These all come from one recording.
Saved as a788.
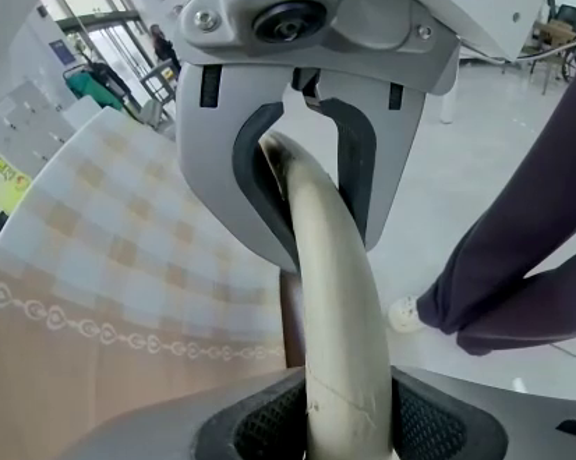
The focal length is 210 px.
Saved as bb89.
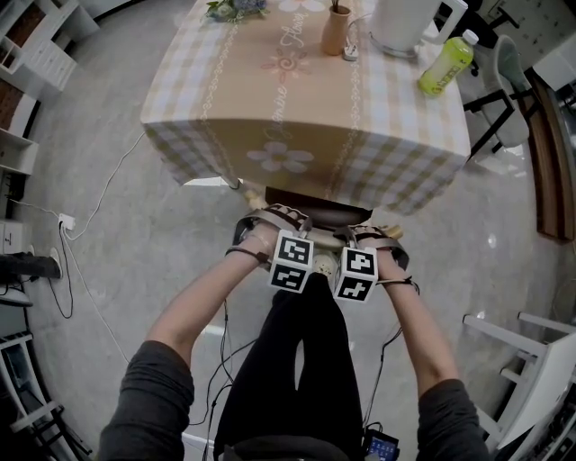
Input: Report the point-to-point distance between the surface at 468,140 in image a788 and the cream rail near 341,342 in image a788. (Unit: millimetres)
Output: 1407
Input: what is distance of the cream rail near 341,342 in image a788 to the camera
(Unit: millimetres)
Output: 67
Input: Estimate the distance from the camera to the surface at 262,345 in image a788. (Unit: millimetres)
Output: 303
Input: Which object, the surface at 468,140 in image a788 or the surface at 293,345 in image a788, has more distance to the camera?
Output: surface at 468,140 in image a788
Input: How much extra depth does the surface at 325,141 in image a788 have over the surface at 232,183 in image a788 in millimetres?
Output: 1174
